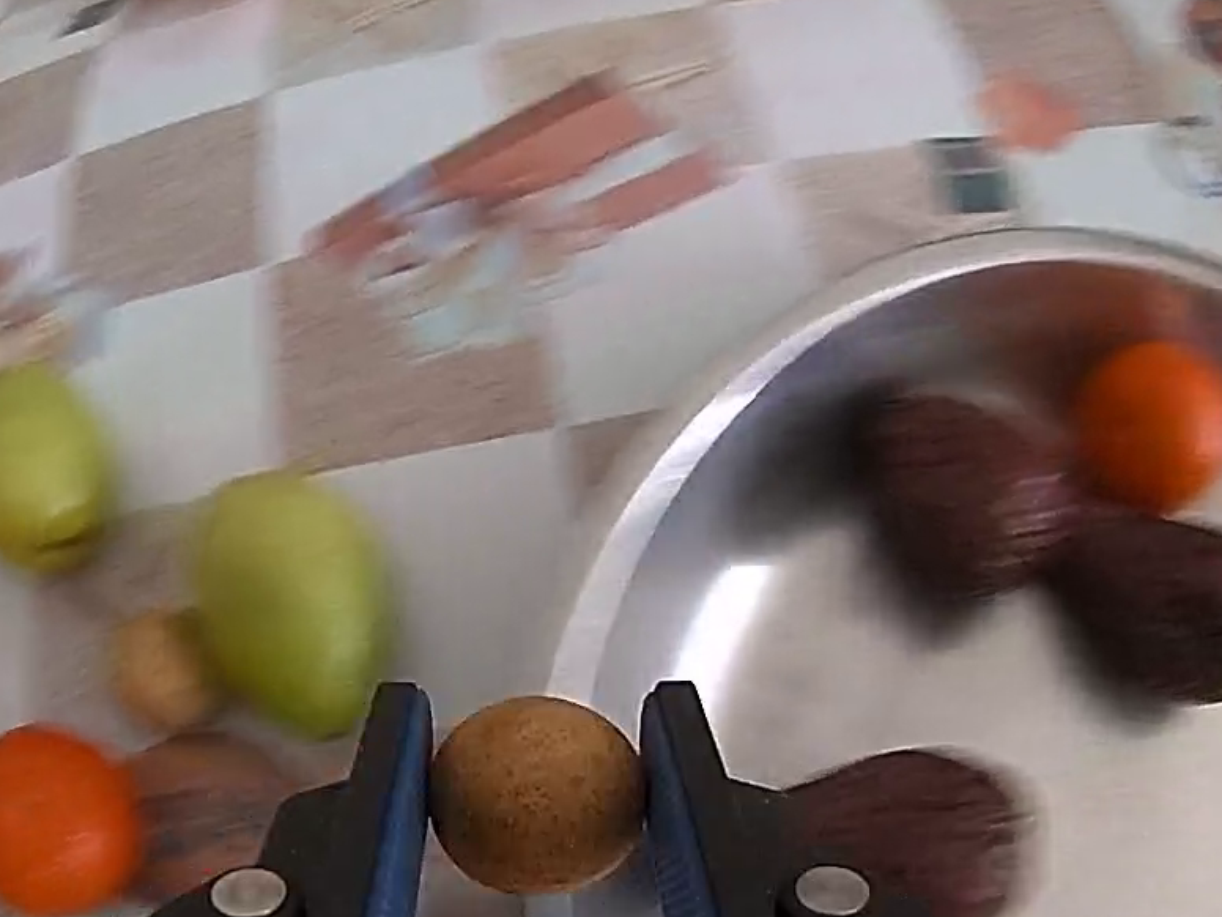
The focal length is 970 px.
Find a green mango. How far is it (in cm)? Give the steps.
Position in the image: (288, 564)
Edges: (272, 473), (316, 737)
Size in the image = √((316 − 272)² + (737 − 473)²) = 268 px
Physical size ≈ 5.0 cm
Depth = focal length × physical size ÷ size in the image = 970 × 5.0 ÷ 268 = 18.1 cm
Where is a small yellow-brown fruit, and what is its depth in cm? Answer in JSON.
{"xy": [533, 777], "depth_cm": 11.2}
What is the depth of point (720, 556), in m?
0.183
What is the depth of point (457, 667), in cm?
19.3
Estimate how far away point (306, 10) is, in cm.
28.5
